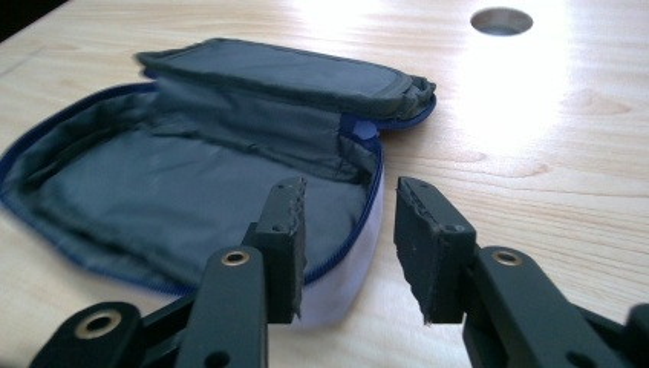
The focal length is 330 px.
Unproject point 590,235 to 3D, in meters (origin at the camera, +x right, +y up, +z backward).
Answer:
(0.134, -0.026, -0.166)

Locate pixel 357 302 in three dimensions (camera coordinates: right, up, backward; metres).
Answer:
(0.016, -0.058, -0.162)

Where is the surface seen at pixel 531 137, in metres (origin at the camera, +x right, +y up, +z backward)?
(0.132, 0.029, -0.209)

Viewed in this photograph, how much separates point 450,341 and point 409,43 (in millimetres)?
241

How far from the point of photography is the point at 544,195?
0.183 metres

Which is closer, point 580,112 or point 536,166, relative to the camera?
point 536,166

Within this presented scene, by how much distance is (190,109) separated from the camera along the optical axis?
0.235 meters

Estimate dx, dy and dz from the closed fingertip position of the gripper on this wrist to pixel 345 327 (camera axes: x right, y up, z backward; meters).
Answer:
(0.001, -0.061, -0.044)

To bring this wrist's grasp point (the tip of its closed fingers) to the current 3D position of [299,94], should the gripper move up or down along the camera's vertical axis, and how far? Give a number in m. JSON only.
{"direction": "up", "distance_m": 0.056}

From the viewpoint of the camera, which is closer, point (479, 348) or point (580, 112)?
point (479, 348)

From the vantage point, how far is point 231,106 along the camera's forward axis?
0.218 metres

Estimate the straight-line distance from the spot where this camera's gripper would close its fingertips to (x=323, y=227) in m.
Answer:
0.071

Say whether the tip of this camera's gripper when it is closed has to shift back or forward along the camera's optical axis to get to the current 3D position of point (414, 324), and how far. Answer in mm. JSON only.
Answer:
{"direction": "forward", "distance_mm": 40}

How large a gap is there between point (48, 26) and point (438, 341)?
1.812 feet

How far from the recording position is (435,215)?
0.079 m

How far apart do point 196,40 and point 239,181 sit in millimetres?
215

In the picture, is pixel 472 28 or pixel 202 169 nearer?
pixel 202 169

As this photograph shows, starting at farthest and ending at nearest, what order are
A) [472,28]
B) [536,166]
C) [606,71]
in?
[472,28] → [606,71] → [536,166]

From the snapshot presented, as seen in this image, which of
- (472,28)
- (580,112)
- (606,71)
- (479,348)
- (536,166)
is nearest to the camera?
(479,348)

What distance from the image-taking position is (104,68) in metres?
0.335

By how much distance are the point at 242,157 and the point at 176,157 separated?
0.158 ft

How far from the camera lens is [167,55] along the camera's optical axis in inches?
10.27

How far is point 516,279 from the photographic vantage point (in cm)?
6.3

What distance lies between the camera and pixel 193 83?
22.4 cm

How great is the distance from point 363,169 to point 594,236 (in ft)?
0.396

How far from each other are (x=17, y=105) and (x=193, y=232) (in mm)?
270

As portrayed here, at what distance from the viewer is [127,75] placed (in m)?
0.320
